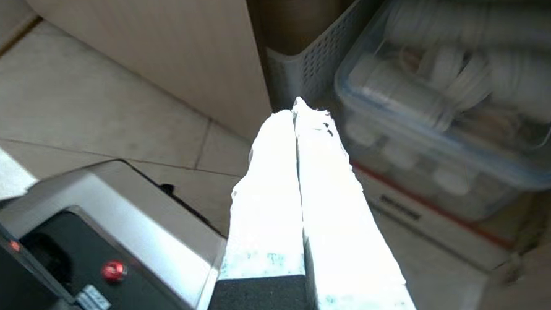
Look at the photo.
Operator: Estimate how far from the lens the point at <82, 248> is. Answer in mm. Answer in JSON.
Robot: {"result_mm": 550}
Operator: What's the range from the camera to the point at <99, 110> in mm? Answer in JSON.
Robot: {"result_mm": 968}
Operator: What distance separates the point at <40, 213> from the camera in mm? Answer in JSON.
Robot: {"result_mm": 575}
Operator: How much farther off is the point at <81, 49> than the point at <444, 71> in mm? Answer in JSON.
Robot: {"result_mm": 512}
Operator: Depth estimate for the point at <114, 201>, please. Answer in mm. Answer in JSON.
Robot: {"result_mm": 567}
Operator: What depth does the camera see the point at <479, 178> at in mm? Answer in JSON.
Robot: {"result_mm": 551}
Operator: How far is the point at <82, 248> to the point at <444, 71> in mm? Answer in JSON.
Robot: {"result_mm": 561}
